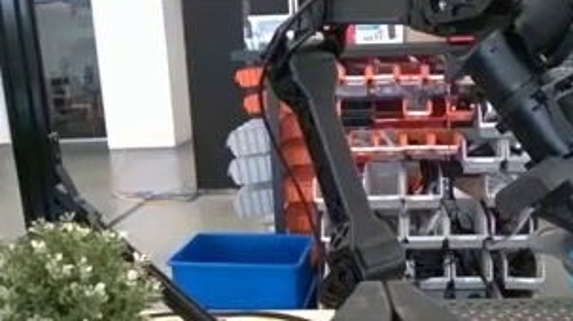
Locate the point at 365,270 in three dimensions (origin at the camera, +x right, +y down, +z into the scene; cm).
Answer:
(8.9, 12.3, 66.6)

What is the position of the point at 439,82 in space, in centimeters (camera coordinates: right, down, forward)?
(58.4, -29.6, 229.8)

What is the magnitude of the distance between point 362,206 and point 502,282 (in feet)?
5.777

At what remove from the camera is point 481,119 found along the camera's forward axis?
227.5cm

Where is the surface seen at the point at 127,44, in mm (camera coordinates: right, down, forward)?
(-1379, -1010, 5486)

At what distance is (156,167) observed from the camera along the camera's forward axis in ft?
17.124

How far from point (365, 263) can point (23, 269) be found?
0.347 meters

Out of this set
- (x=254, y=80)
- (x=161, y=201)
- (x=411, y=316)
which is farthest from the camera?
(x=161, y=201)

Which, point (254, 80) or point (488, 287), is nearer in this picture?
point (488, 287)

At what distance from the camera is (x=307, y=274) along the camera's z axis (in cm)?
250.1

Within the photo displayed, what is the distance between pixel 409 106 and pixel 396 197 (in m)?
0.362

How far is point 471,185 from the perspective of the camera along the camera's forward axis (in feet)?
7.737

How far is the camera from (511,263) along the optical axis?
2284mm

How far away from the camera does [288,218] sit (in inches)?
114.59

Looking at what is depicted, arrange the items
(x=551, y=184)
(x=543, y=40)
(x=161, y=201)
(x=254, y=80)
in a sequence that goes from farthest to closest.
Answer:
1. (x=161, y=201)
2. (x=254, y=80)
3. (x=543, y=40)
4. (x=551, y=184)

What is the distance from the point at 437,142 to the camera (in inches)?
92.83

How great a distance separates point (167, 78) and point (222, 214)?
71.12 inches

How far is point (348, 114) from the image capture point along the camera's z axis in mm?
2409

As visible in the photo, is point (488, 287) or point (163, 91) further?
point (163, 91)

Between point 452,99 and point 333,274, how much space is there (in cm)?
177.4

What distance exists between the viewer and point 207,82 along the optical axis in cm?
467.9

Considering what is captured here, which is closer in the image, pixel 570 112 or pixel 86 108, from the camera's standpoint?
pixel 570 112

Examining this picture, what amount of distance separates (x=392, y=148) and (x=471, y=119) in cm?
32.2
